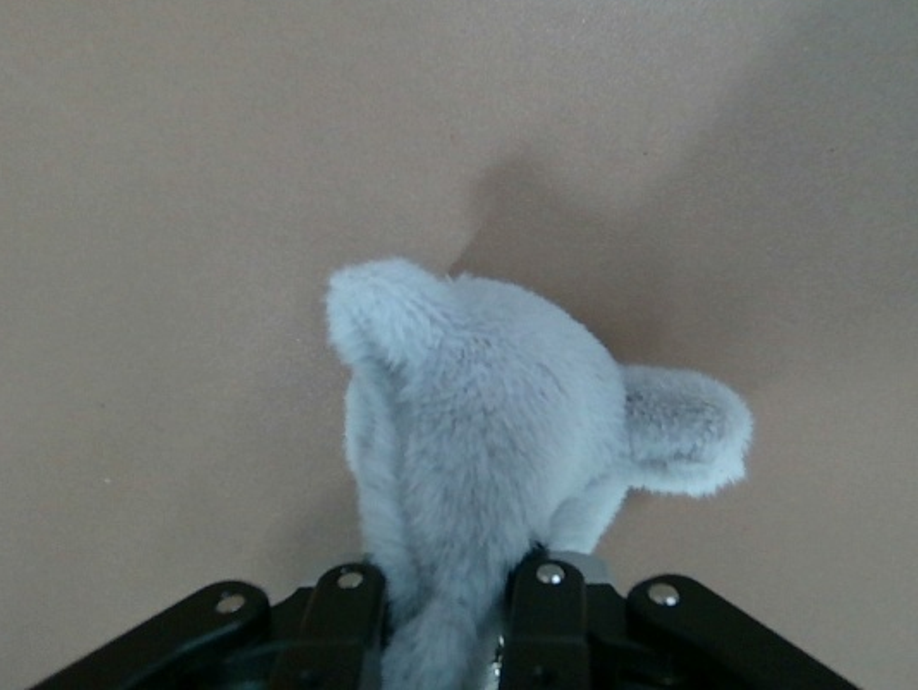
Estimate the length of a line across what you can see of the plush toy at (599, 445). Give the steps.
True size ≈ 9.2 cm
Edge pixels: (358, 485), (750, 421)
Apparent size = √((750 - 358)² + (485 - 421)²) = 397 px
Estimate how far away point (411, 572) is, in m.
0.12
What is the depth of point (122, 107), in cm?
19.0
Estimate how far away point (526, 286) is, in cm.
19.0
